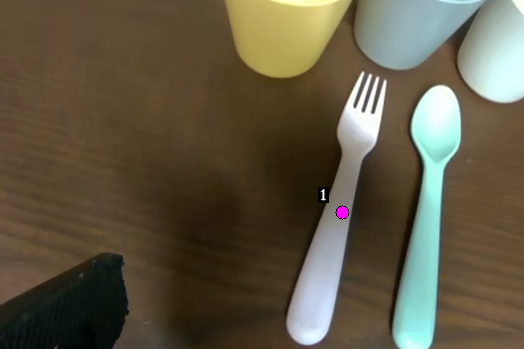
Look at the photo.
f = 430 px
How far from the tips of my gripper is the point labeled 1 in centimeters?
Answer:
14.5 cm.
